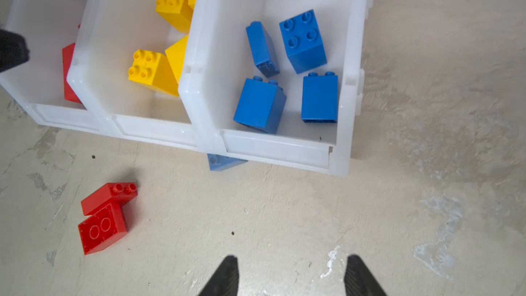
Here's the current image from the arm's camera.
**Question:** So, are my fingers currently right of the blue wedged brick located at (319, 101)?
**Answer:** no

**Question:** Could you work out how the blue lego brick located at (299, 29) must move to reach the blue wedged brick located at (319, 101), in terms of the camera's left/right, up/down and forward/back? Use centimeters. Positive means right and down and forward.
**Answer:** 1.7, 5.6, 1.0

